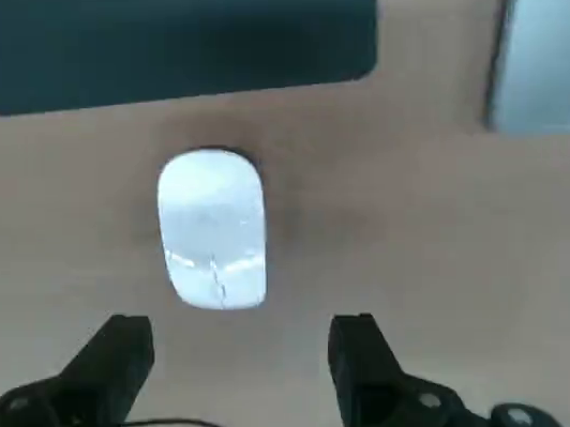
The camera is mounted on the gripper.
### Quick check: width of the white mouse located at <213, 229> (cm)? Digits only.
5.7

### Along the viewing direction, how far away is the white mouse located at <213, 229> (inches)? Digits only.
8.7

